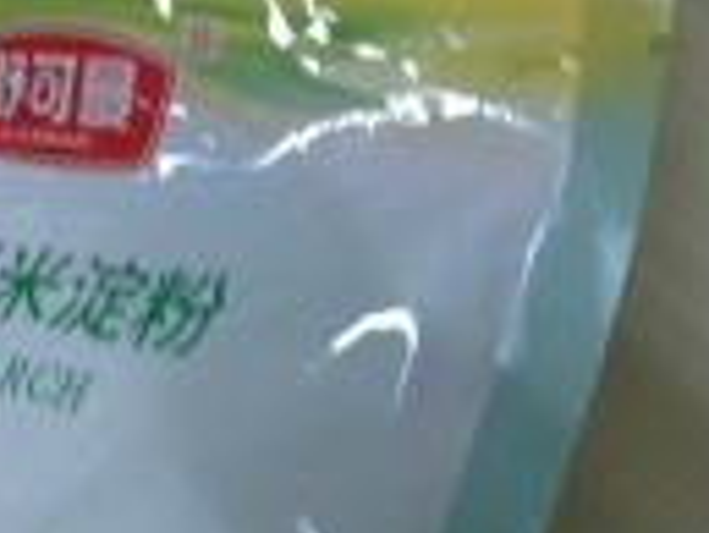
(1) checking depth order, pixel 640,359 or pixel 486,79 nearer the camera?
Solution: Pixel 486,79
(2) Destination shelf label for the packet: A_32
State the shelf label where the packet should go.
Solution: A_32
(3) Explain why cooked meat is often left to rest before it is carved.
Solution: Resting lets the juices settle back through the meat, so less is lost when it is cut.
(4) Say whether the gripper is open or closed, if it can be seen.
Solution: No gripper is visible
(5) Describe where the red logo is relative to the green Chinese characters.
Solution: The red logo is above the green Chinese characters.
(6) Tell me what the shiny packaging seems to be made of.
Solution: Glossy plastic
(7) If I drew a straight line from the bag @ 255,332 to pixel 524,52, how long would it be?
Solution: 4cm
